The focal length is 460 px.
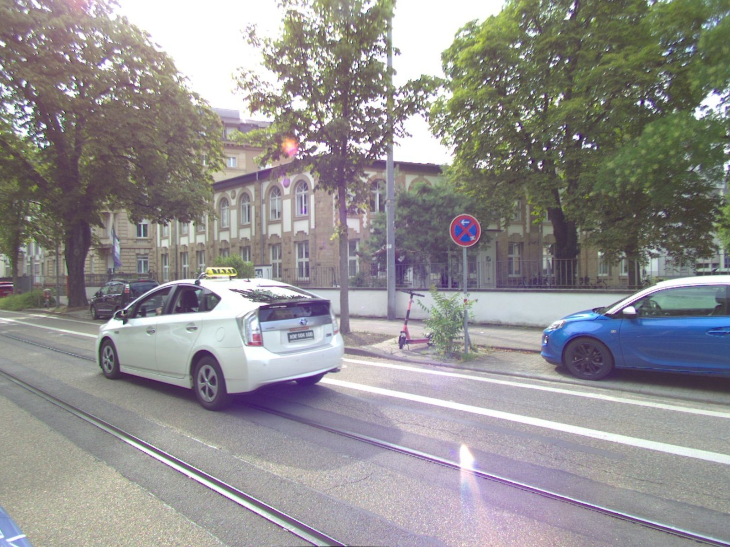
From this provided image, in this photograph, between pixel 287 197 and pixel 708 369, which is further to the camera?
pixel 287 197

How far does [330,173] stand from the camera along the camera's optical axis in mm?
10820

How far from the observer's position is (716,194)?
16657 millimetres

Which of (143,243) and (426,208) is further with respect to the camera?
(143,243)

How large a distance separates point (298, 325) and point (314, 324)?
15 cm

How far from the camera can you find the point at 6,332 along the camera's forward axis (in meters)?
13.8

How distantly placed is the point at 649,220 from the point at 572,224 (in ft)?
14.2

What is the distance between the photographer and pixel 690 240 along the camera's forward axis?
18706 millimetres

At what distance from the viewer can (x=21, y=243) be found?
103ft

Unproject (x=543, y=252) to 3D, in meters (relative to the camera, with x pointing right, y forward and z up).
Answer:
(12.03, 31.47, 1.39)

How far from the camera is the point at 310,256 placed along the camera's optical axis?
85.2 ft

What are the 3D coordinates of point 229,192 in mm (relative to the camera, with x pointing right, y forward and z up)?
(-9360, 30907, 5441)

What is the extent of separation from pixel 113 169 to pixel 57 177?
2.98 m

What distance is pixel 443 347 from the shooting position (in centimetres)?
906

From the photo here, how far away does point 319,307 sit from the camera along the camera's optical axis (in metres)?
4.33

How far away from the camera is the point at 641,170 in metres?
15.3

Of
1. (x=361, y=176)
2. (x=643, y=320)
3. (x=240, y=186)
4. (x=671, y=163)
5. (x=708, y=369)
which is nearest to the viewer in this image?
(x=708, y=369)

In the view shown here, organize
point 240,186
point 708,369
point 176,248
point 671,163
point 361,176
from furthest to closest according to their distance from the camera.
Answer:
point 176,248 → point 240,186 → point 671,163 → point 361,176 → point 708,369

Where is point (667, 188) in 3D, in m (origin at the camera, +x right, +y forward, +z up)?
(9.72, 15.24, 2.66)

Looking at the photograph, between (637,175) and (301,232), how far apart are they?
16684mm

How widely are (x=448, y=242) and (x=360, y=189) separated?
9.44 meters

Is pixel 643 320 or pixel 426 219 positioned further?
pixel 426 219

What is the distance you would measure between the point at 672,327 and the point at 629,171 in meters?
11.1
